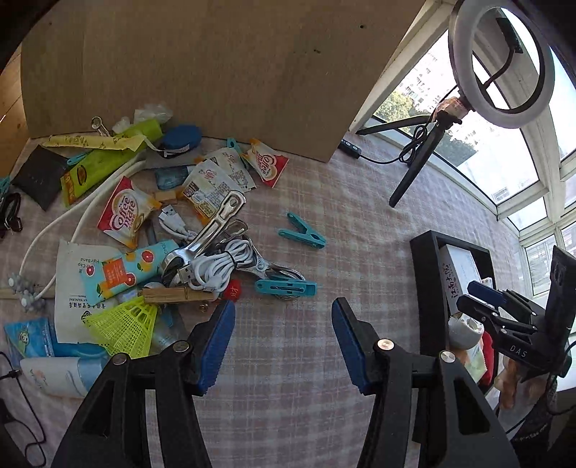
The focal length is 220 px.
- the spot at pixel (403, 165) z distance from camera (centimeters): 41
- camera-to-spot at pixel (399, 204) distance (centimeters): 35
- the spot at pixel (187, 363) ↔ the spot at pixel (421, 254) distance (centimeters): 34
